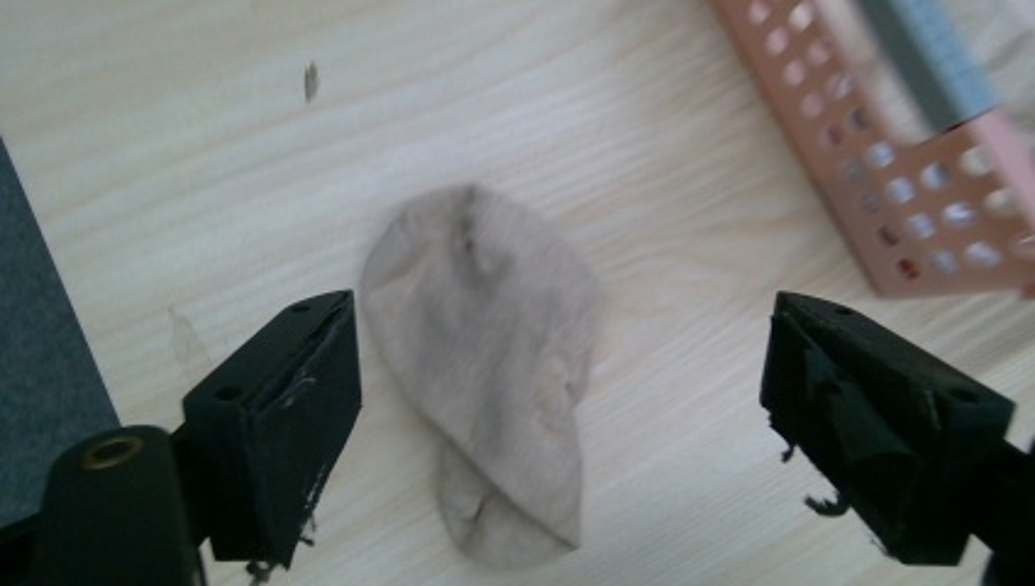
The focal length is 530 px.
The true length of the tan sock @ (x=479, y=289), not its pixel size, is 149 mm.
